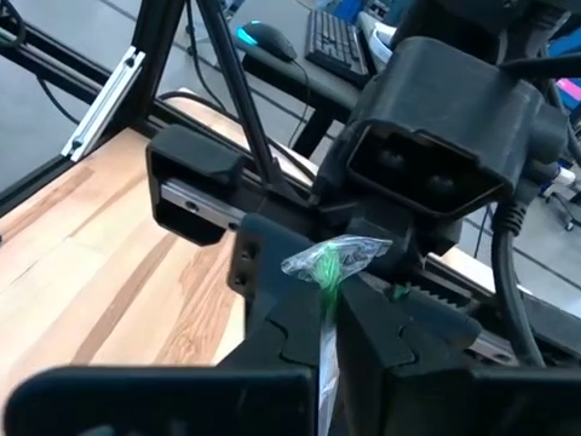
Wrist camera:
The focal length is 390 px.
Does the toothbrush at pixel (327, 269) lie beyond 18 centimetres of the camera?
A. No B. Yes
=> A
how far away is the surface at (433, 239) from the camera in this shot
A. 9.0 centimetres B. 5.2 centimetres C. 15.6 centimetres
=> C
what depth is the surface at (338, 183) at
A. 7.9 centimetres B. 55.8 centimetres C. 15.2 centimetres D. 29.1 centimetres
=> C
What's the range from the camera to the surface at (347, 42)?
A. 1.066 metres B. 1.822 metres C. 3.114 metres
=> A
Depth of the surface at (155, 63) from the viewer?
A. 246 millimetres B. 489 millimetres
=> B
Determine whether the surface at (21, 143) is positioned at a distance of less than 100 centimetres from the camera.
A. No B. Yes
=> A
